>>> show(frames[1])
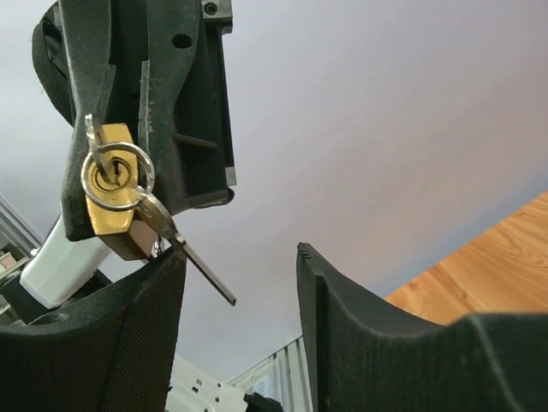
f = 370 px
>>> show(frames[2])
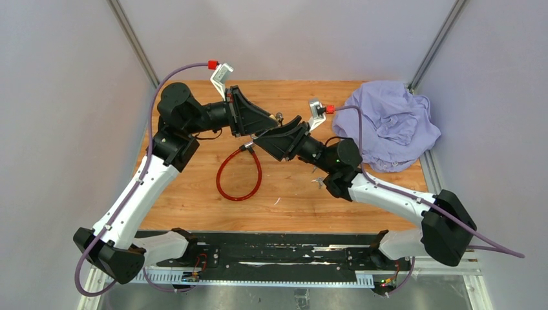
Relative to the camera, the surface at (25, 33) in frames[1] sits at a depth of 615 mm.
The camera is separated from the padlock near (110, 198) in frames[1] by 84 mm.
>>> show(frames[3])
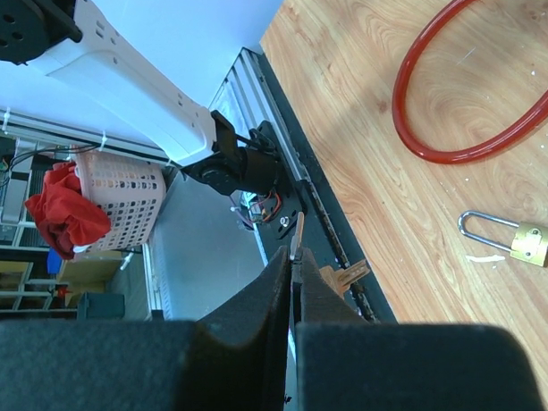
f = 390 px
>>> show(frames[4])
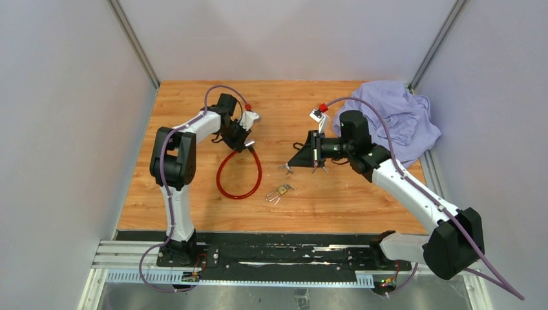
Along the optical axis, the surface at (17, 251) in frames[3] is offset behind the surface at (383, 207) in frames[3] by 3741 mm.
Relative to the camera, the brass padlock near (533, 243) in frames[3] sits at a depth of 271 mm.
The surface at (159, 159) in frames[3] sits 885 mm from the camera.
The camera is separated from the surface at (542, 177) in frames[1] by 704 mm.
